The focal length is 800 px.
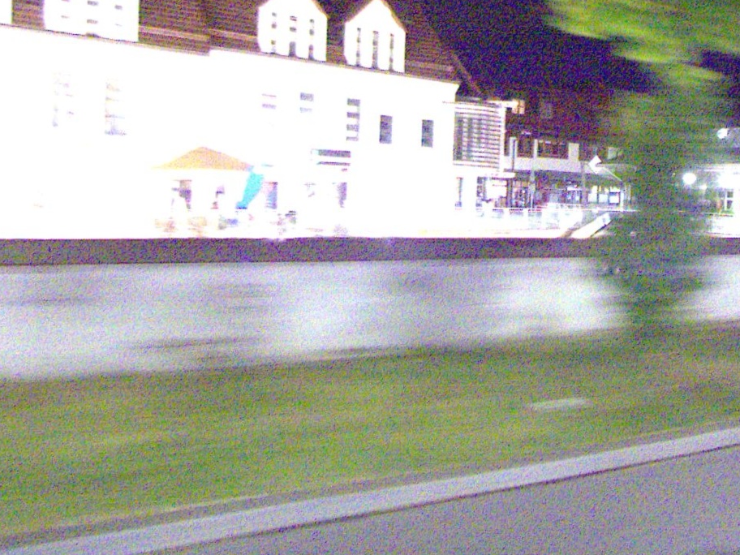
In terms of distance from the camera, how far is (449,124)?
39.9 meters

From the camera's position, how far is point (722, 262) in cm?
857

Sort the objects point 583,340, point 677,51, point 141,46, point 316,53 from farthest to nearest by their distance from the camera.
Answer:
point 316,53, point 141,46, point 583,340, point 677,51

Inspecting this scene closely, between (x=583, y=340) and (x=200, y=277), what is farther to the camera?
(x=583, y=340)

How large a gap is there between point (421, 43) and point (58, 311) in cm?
3603

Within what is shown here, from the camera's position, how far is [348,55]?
36594mm

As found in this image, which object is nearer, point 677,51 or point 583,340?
point 677,51

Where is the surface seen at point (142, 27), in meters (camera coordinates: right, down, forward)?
(-8.44, -9.15, 31.77)

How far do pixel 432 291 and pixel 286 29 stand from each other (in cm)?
3080

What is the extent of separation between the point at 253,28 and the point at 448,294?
1202 inches

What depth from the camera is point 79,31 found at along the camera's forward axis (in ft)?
100

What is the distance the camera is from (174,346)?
21.4ft

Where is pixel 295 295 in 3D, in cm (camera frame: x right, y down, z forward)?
(-58, 14, 677)

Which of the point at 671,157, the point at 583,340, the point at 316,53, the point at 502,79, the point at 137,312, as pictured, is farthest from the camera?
the point at 502,79

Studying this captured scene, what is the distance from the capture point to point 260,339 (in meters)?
6.69

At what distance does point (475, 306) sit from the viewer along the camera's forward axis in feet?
24.3

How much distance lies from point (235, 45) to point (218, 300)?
96.6 ft

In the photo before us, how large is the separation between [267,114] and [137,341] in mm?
30410

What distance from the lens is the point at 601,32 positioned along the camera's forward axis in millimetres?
6400

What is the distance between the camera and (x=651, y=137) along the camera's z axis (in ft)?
19.4

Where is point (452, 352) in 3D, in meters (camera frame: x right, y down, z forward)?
(0.74, 0.64, 7.15)

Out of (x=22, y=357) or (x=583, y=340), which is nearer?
(x=22, y=357)

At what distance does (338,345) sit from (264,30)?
98.9 ft
